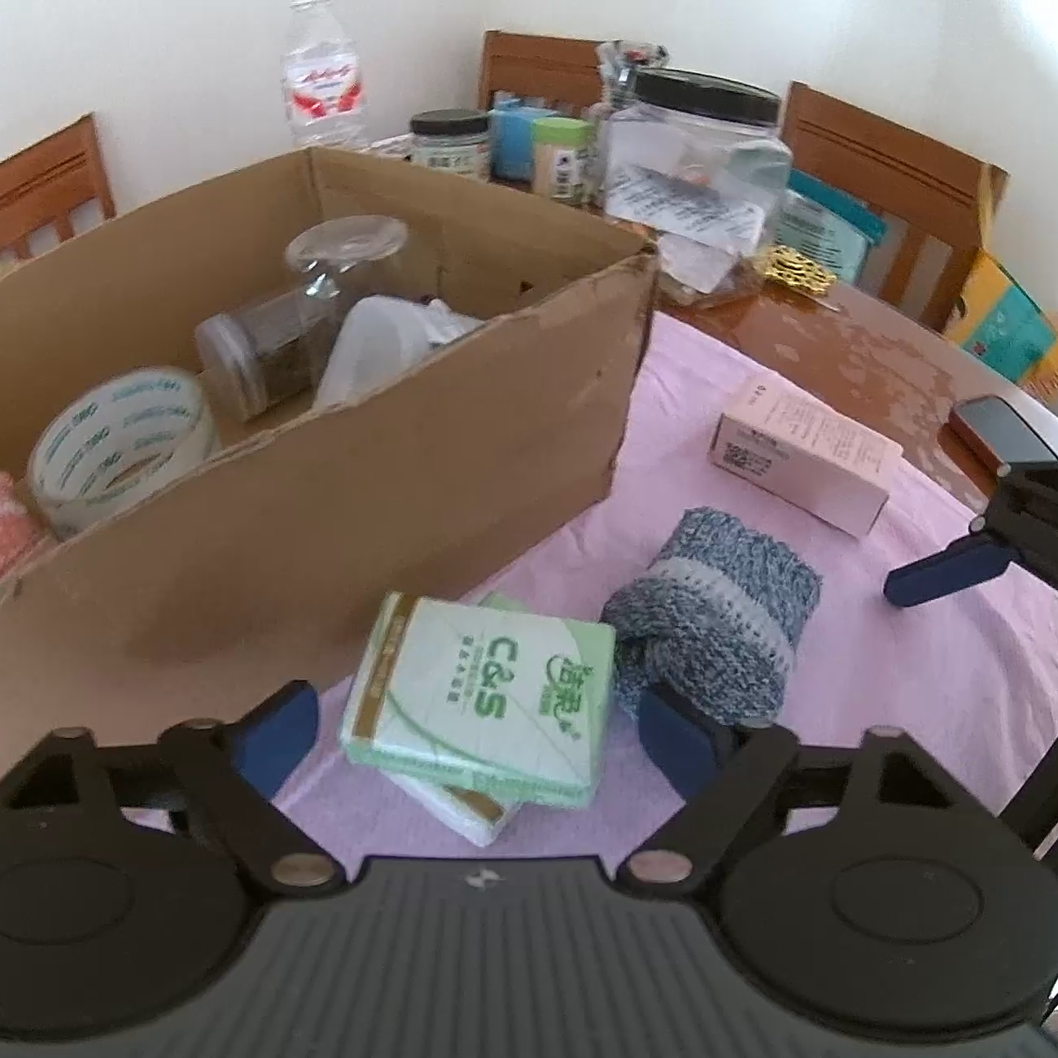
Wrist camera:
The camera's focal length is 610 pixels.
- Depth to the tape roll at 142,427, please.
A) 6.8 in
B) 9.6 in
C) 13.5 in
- B)
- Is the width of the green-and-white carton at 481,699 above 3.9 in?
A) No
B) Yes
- A)
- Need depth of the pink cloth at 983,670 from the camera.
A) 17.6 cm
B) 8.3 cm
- A)
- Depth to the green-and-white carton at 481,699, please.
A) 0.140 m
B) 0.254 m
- A)
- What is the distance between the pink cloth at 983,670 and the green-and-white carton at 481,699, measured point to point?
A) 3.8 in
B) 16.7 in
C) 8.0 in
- C)
